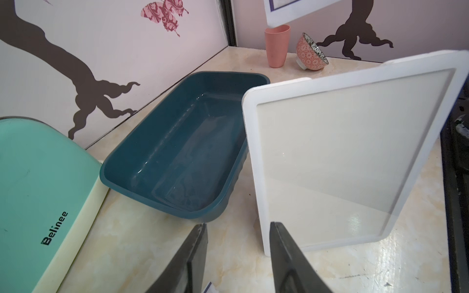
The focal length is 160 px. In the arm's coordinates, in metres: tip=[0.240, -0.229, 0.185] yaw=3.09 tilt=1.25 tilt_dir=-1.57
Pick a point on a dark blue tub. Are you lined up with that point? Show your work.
Dark blue tub: pixel (175, 165)
Going straight down, the gripper lands at: (258, 277)
Gap right in the image ≈ -0.164 m
Gap up in the image ≈ 0.184 m
Image right, in the arm's axes = (cos(yaw), sin(yaw)) = (cos(3.09), sin(3.09)) = (-0.999, 0.052)
Image up, in the arm's axes = (-sin(yaw), cos(yaw)) = (-0.052, -0.999)
Move = gap right · image right + gap up · image up = -0.164 · (-0.999, 0.052) + 0.184 · (-0.052, -0.999) = (0.154, -0.192) m
New position = tip + move = (0.240, -0.229) + (0.154, -0.192) = (0.394, -0.421) m
Distance to move = √(0.154² + (-0.192)²) = 0.246 m
Lined up (within 0.02 m)? 0.246 ≥ 0.02, so no
